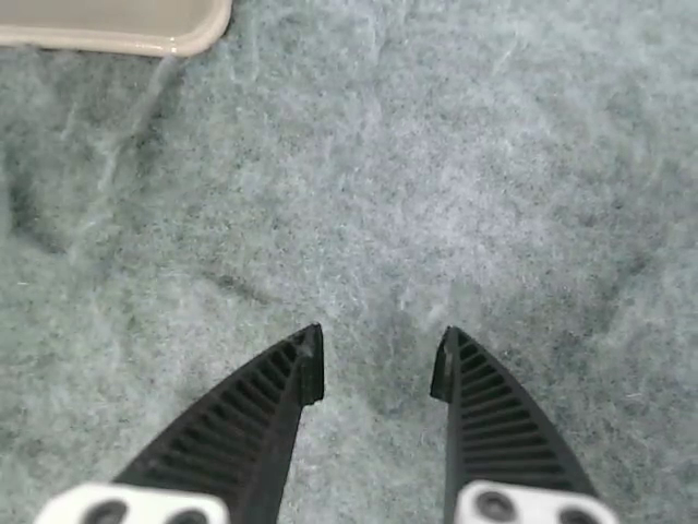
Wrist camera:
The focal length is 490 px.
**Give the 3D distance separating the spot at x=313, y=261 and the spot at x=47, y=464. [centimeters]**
10.3

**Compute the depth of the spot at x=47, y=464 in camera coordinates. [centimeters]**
15.3

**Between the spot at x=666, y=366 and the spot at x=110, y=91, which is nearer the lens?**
spot at x=666, y=366

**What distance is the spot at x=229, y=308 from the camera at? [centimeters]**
15.9

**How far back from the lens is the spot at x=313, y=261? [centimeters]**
16.0

